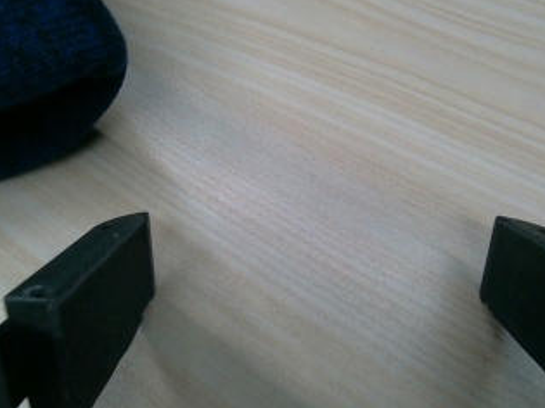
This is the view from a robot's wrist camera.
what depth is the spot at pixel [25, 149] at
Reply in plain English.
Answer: The picture puts the spot at pixel [25, 149] at a depth of 0.121 m.
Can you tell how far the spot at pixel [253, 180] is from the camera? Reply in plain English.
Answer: The spot at pixel [253, 180] appears at a camera distance of 0.117 m.
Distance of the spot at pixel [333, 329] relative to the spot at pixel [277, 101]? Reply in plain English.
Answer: A string stretched from the spot at pixel [277, 101] to the spot at pixel [333, 329] would measure 0.078 m.
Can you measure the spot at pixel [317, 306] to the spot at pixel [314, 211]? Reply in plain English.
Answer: The distance separating the spot at pixel [317, 306] and the spot at pixel [314, 211] is roughly 0.028 m.
